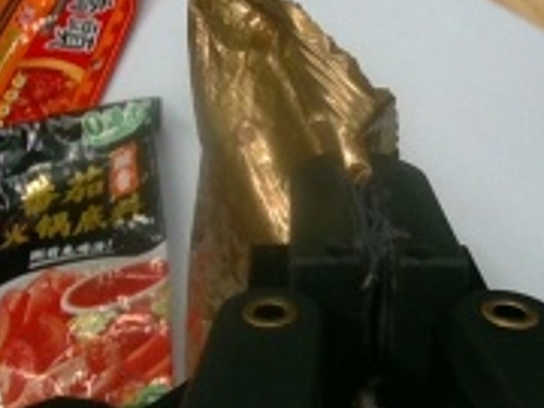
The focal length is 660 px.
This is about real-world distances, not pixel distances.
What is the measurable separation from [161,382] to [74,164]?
0.142 m

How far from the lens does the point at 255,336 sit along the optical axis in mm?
70

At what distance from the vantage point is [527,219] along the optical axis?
1.120 feet

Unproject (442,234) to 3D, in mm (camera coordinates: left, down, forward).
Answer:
(-22, 4, 84)

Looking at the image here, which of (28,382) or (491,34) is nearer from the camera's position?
(28,382)

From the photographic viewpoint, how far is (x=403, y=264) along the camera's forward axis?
7.7 cm

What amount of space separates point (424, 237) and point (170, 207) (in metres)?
0.295

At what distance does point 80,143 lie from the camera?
1.210 feet

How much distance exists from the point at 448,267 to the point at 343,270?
0.012m

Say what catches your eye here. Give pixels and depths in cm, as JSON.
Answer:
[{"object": "gold pouch", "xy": [258, 104], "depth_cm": 11.0}]

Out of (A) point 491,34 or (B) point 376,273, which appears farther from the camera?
(A) point 491,34

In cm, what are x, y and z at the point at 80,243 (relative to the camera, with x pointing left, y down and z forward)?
(9.6, 2.0, 33.4)

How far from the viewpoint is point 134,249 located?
32.6 cm

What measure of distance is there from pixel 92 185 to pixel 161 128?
61 mm

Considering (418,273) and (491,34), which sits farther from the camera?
(491,34)

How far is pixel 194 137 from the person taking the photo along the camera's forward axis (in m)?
0.392

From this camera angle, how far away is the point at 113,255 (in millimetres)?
325

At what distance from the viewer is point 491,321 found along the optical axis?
0.072 m
